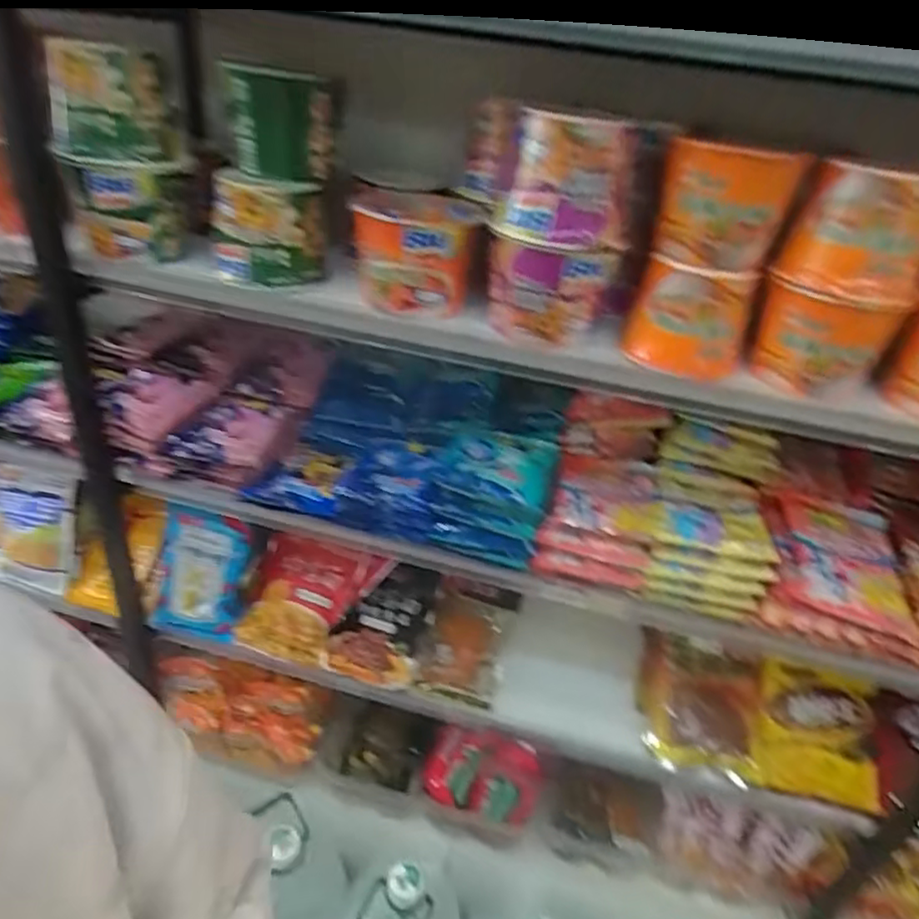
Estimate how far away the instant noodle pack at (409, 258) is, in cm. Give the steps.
Opposite edges: (352, 222), (484, 222)
Real size ≈ 15.6 cm
Size in the image = 484 - 352 = 132 px
Focal length ≈ 650 px
Depth = focal length × real size / size in the image = 650 × 15.6 / 132 = 76.8 cm
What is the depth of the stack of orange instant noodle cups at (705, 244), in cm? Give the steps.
Opposite edges: (743, 146), (685, 376)
Real size ≈ 23.8 cm
Size in the image = √((743 - 685)² + (376 - 146)²) = 237 px
Depth = focal length × real size / size in the image = 650 × 23.8 / 237 = 65.3 cm
